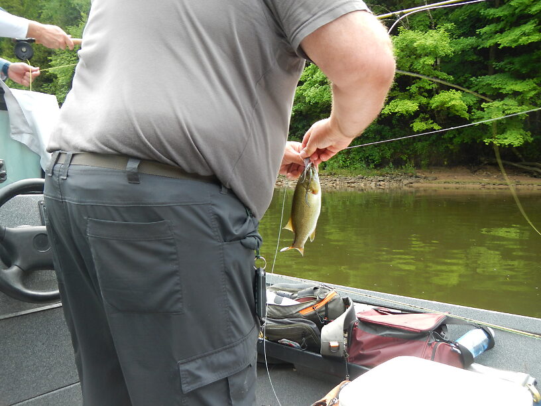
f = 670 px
How long is the red duffel bag at x=404, y=338 from one end to the other in metres? Roughly is fine. Format: JSON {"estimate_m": 0.5}
dist the red duffel bag at x=404, y=338 to the black belt at x=124, y=163 in metres? Roughly is fine. Format: JSON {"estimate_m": 1.3}
How far does the plastic water bottle lie from the point of view of this shot in metres? Roughly is fine. Format: JSON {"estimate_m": 2.3}
What's the camera's distance to the black belt in metres? Roughly is fine. Format: JSON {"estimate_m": 1.3}
